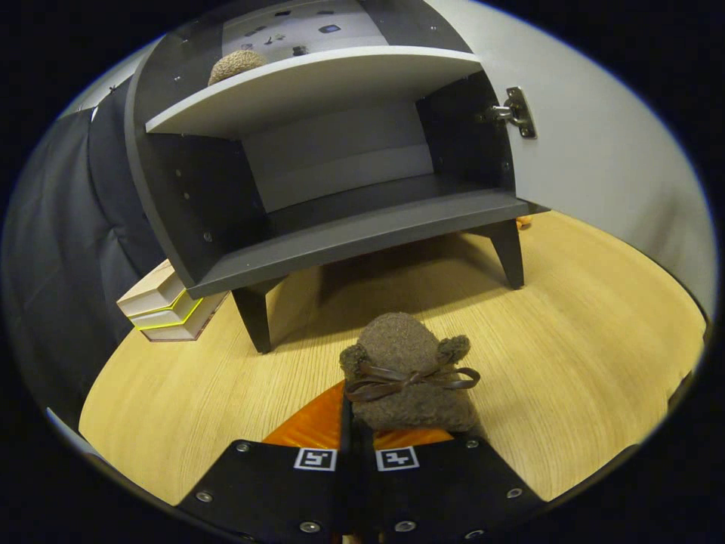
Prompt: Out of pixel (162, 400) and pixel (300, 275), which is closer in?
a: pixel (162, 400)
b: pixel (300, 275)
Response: a

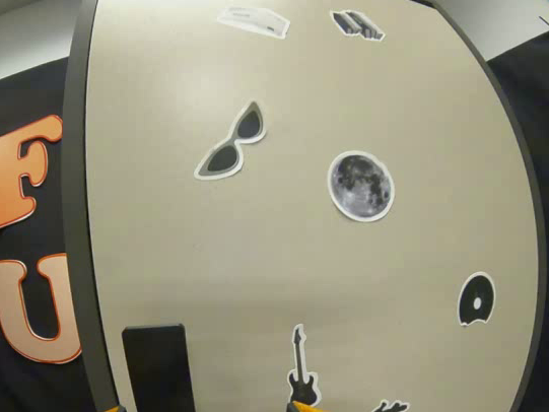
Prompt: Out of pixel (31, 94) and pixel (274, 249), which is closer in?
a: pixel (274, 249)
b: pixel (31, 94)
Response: a

